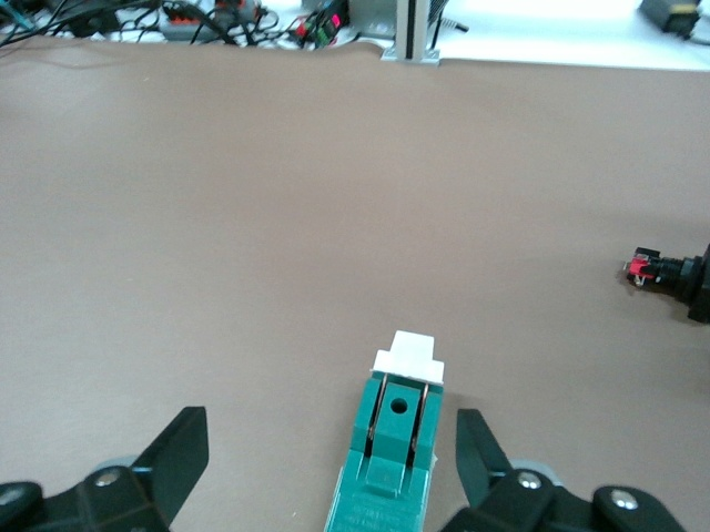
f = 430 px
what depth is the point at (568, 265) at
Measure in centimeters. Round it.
Depth: 34 cm.
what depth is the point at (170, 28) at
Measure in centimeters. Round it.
Depth: 70 cm.
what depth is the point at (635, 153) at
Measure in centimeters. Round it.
Depth: 44 cm.
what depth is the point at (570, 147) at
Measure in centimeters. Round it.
Depth: 45 cm.
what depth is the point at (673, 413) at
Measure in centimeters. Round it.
Depth: 26 cm.
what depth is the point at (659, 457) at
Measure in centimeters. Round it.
Depth: 24 cm.
